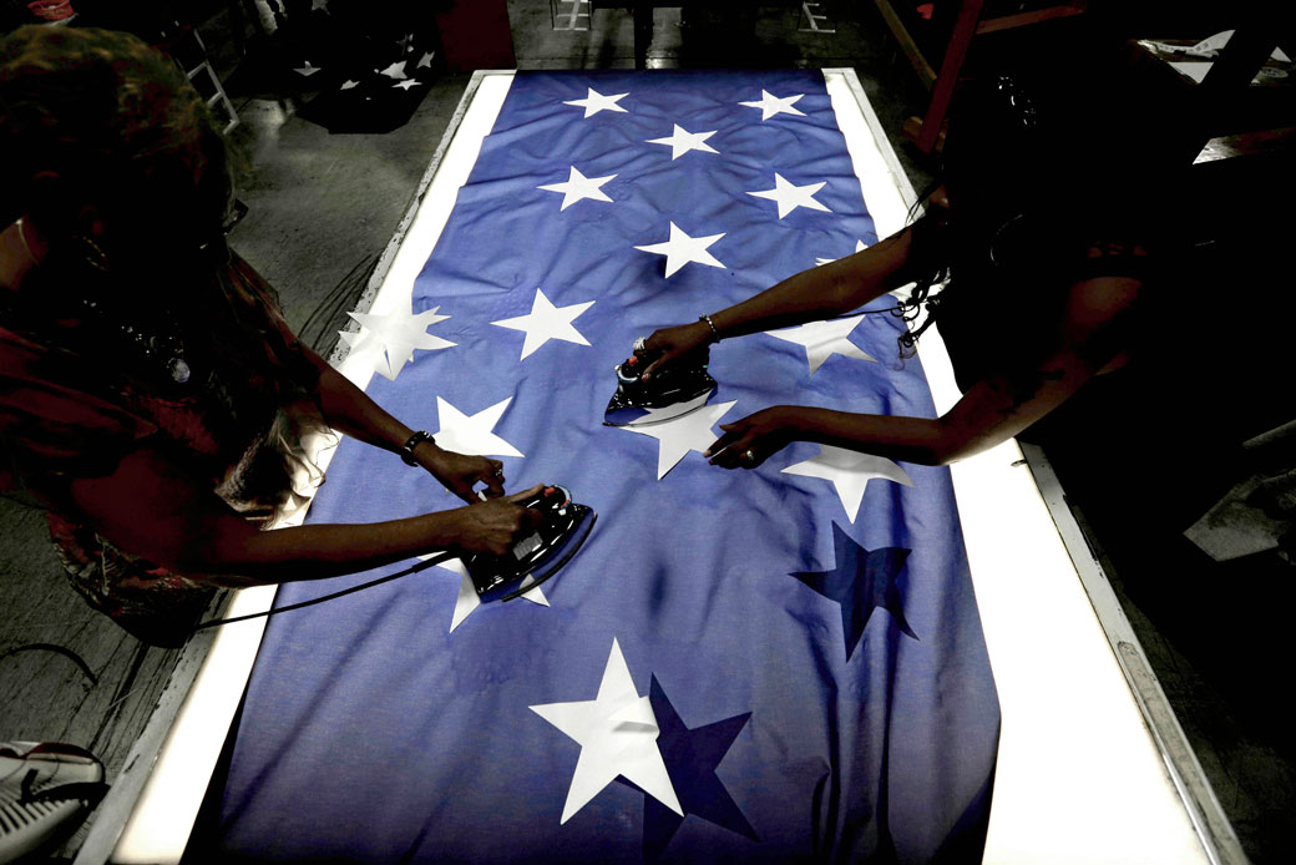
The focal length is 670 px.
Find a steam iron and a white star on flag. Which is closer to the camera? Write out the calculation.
Steam iron: at (533, 549), depth: about 111.0 cm
White star on flag: at (612, 739), depth: about 98.5 cm
Compare the depths: 98.5 < 111.0
Closer to the camera: white star on flag
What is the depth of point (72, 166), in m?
0.663
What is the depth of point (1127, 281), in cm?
83.6
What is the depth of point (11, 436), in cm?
70.0
